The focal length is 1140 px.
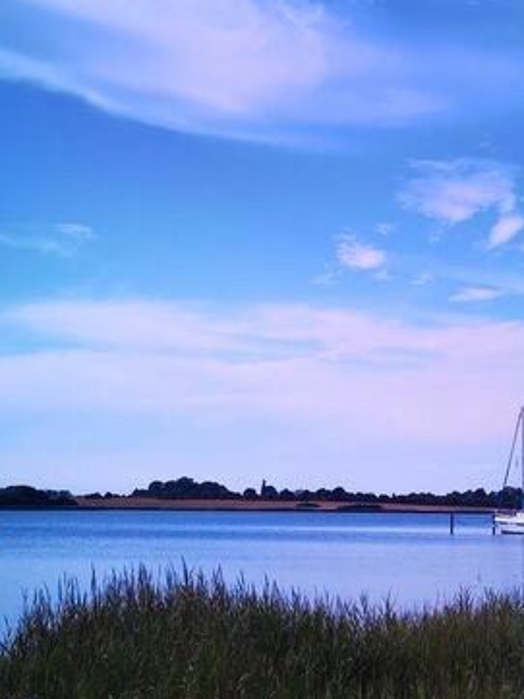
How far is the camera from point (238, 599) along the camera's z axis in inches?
629

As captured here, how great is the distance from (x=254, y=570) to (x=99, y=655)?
40939 millimetres

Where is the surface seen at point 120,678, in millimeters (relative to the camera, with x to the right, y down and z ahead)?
(-1318, 3139, 11305)

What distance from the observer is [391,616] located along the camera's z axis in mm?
15404

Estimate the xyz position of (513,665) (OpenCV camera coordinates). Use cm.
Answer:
(277, 346, 1258)

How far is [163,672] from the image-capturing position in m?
10.9

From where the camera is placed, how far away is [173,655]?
11723 millimetres

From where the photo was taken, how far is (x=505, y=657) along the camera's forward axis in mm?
13002

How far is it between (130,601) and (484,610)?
16.1ft

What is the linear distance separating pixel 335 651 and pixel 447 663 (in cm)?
129

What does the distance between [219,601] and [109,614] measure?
148 centimetres

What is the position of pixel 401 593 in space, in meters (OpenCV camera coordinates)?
(4.53, 7.87, 37.10)

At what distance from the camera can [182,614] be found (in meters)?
14.9

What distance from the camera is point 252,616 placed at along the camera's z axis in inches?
579

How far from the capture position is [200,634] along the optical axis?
13454 mm

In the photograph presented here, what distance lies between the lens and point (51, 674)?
11.8 metres
